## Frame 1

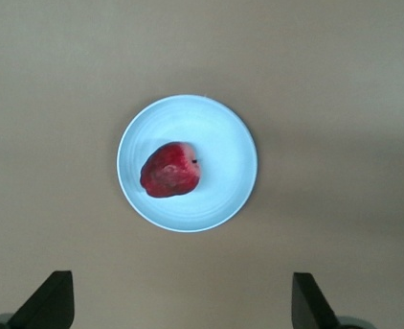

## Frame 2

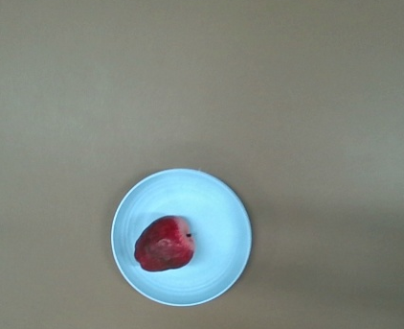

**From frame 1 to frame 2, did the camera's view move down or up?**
Up.

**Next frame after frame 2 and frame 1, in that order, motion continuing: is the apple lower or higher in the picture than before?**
Higher.

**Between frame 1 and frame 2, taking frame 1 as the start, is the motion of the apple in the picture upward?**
No.

